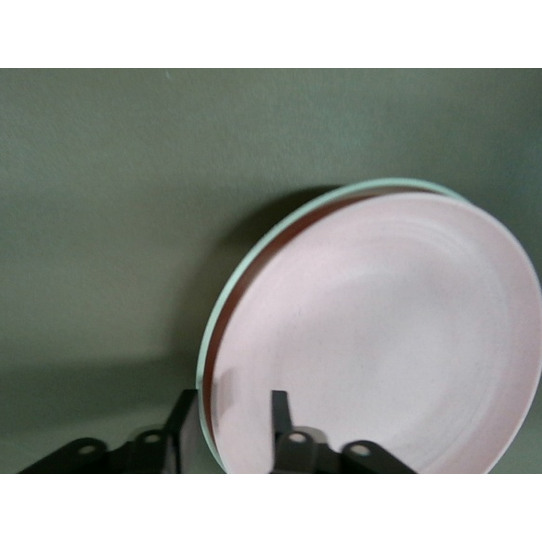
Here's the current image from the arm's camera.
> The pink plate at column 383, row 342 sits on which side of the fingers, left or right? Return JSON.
{"result": "right"}
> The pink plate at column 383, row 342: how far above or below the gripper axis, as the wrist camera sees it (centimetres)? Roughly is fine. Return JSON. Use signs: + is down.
{"down_cm": -3}
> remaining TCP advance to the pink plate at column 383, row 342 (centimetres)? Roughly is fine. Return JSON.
{"result_cm": 4}
